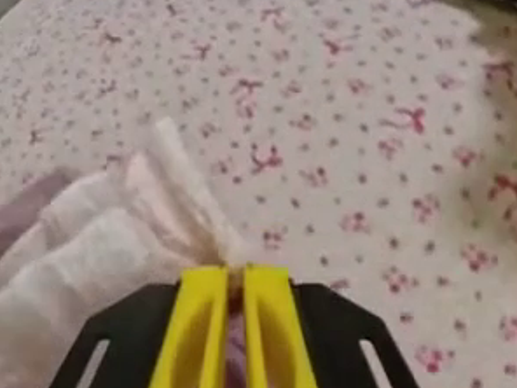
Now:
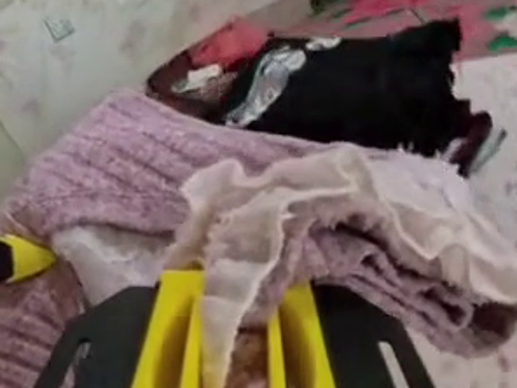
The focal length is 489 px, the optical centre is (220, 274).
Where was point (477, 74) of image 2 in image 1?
out of view
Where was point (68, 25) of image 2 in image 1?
out of view
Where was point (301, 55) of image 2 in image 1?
out of view
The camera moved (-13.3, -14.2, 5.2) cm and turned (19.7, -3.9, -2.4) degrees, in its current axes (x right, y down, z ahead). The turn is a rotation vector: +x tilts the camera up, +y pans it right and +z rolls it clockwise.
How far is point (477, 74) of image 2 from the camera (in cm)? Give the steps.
In image 1: out of view, so can't triangulate
Depth by eye ≈ 90.5 cm
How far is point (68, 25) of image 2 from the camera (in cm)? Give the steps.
In image 1: out of view, so can't triangulate
Depth by eye ≈ 190.7 cm
